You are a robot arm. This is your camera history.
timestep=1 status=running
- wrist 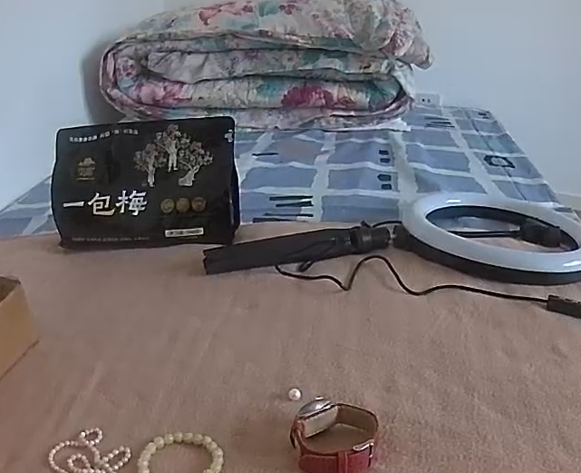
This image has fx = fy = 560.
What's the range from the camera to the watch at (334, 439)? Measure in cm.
36.5 centimetres

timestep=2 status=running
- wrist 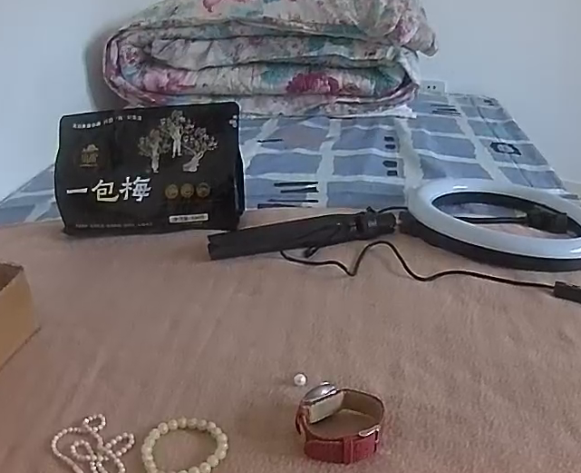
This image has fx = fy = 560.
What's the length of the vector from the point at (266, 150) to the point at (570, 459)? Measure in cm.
82.5 centimetres

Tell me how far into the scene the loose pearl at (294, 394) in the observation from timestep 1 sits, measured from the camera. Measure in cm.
40.7 centimetres

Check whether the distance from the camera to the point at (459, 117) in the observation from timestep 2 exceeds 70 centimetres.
yes

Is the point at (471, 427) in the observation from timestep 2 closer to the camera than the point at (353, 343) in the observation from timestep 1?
yes

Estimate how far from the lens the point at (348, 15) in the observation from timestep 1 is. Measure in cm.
116.1 centimetres

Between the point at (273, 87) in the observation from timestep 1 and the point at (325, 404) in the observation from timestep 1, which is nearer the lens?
the point at (325, 404) in the observation from timestep 1

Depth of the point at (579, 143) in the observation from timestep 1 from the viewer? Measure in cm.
164.7 centimetres

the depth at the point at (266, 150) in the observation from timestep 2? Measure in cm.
104.7 centimetres

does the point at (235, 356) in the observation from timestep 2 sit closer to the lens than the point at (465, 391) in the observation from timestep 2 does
no

